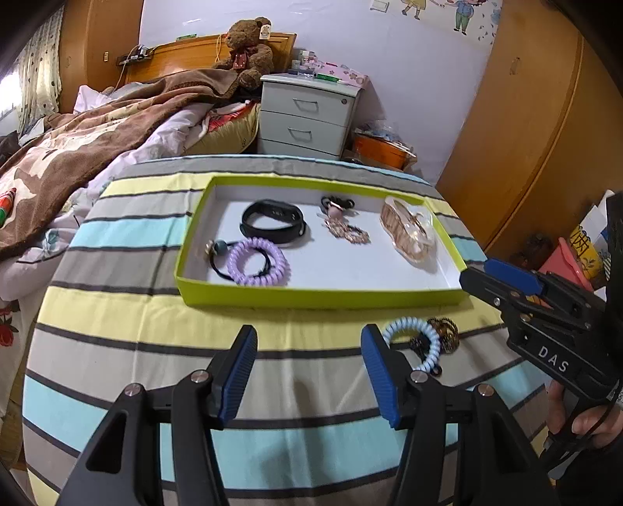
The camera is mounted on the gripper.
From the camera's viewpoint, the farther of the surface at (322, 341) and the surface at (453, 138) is the surface at (453, 138).
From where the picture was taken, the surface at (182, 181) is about 28.2 centimeters away.
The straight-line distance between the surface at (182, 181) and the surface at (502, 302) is 36.7 centimeters.
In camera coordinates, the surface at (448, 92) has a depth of 89.1 centimeters.
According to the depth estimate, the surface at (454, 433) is 13.7 centimeters from the camera.
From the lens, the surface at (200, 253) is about 20.4 centimeters away.
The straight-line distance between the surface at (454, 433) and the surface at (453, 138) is 150.0 centimeters.
